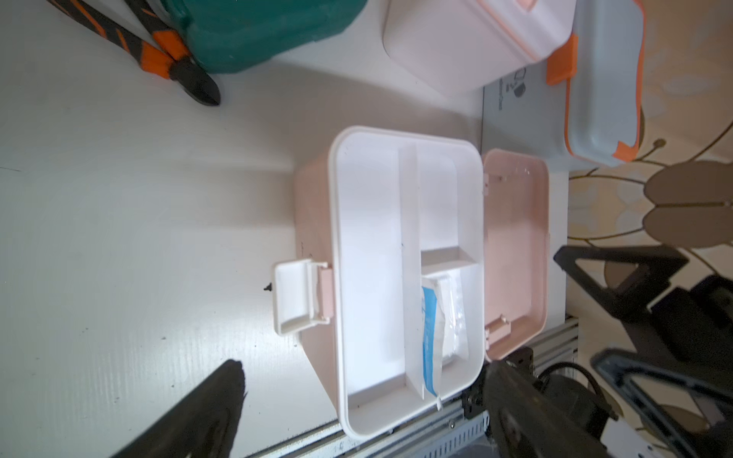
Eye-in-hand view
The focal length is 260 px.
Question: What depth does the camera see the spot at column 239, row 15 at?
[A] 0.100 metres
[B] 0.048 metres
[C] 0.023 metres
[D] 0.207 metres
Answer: D

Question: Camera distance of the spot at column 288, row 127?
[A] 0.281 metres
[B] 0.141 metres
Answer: A

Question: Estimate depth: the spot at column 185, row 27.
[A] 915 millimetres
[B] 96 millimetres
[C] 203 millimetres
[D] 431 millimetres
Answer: C

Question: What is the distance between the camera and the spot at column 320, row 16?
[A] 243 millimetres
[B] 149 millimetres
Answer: A

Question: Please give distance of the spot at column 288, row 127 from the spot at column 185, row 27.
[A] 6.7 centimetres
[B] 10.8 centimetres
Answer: B

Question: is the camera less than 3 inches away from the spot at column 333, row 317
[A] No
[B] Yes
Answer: A

